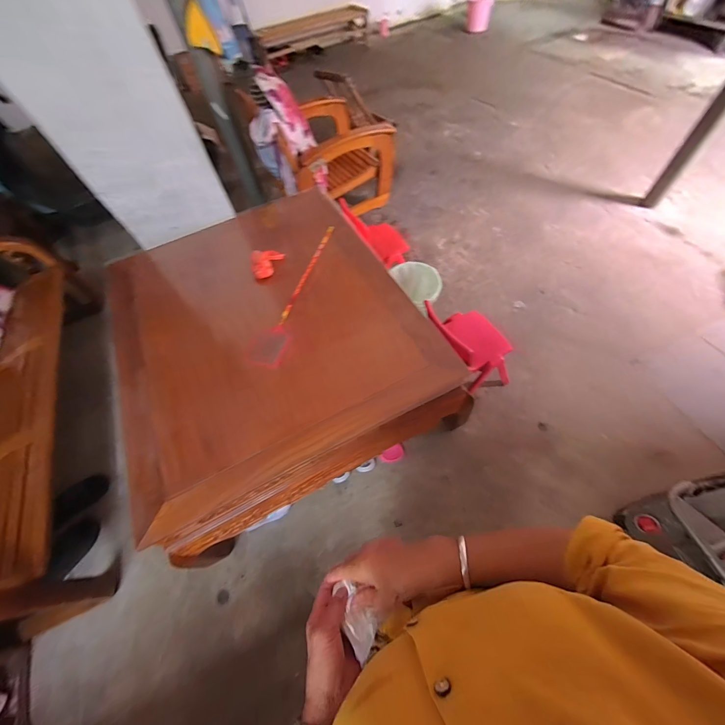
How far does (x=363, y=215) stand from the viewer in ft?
7.585

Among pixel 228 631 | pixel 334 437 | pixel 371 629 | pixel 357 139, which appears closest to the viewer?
pixel 371 629

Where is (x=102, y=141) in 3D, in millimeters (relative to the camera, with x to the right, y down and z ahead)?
(-1216, -1034, 1461)

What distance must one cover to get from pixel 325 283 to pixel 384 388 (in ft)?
1.648

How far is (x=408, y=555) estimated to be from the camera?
0.379 meters

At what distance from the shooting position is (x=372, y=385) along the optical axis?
3.505 feet

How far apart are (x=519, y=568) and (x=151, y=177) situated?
219.1 cm

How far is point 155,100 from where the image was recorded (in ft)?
4.773

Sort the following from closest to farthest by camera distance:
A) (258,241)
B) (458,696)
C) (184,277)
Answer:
1. (458,696)
2. (184,277)
3. (258,241)

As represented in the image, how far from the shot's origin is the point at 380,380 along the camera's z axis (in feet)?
3.541

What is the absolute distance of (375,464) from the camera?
135.5 cm

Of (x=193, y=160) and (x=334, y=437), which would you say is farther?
(x=193, y=160)

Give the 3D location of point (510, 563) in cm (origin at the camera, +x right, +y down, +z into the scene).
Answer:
(17.2, 23.2, 36.1)

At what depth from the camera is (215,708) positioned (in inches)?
39.67

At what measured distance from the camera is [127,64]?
4.398 ft

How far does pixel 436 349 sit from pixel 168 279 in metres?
1.158

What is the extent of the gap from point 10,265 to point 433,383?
2.189 m

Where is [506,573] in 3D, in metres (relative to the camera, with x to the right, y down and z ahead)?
(0.163, 0.238, 0.353)

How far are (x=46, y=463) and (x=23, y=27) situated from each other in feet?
5.207

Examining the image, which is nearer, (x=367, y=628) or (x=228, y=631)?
(x=367, y=628)

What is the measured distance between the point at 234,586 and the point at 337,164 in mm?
2351

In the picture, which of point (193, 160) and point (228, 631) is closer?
point (228, 631)

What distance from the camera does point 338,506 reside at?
1.254m
